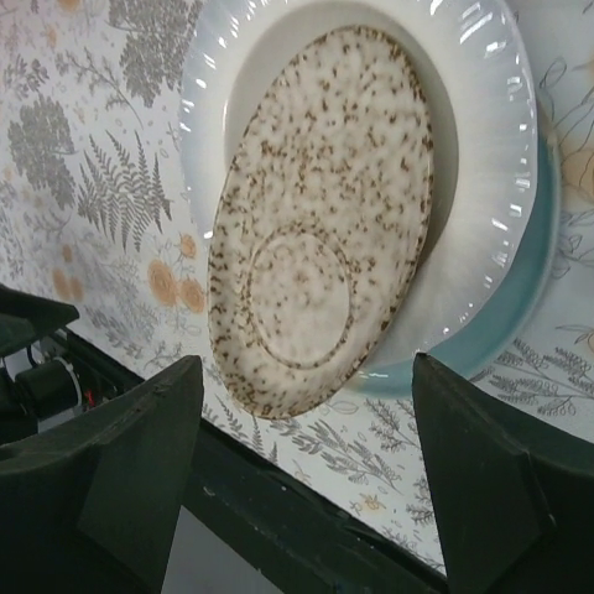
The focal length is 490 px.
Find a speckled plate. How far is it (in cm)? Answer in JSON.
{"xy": [324, 213], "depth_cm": 21.7}
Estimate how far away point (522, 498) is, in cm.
7.1
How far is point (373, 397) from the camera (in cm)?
28.5
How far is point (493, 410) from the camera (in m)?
0.098
